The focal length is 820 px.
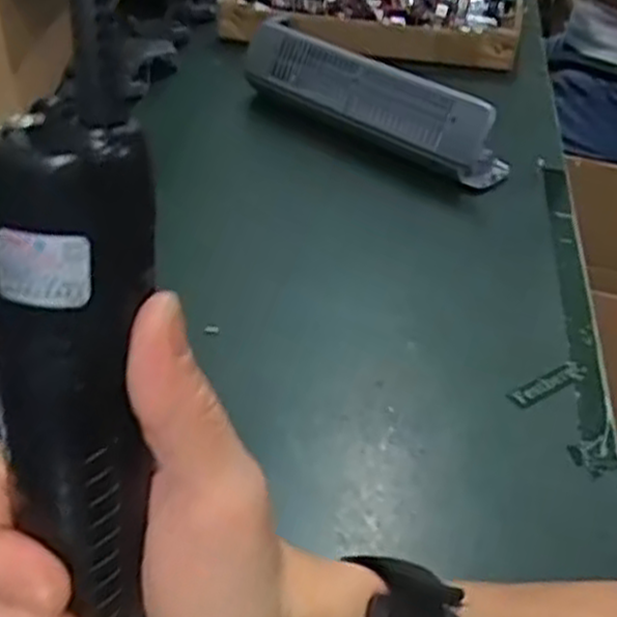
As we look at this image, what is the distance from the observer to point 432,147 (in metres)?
0.736

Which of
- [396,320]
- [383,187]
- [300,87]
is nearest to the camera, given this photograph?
[396,320]

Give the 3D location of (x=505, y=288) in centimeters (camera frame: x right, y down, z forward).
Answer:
(14.8, -1.5, 60.8)

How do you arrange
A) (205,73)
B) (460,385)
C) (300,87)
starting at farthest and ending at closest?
(205,73), (300,87), (460,385)

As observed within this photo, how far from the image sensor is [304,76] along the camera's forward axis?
0.810 meters

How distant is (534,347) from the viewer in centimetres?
55.1

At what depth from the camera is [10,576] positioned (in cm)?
21.2

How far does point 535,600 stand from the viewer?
0.964ft

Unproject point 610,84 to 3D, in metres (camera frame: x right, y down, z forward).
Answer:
(0.504, -0.374, 1.340)

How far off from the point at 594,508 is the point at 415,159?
1.271 ft

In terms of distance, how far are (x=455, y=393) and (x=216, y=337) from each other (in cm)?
16.3

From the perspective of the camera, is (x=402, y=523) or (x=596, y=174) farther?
(x=596, y=174)

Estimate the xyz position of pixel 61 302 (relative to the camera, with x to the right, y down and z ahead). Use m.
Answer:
(-0.056, -0.001, 0.187)

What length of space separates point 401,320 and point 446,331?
0.110ft

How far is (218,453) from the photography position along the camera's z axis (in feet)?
0.684

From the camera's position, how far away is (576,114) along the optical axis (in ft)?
4.530

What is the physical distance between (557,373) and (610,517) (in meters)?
0.112

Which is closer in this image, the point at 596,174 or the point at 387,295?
the point at 387,295

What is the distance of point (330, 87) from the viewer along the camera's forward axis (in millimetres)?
797

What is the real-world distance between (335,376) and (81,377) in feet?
1.112

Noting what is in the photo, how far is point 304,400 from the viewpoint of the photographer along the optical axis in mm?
508

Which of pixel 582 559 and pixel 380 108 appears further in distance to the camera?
pixel 380 108

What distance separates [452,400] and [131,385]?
343 millimetres
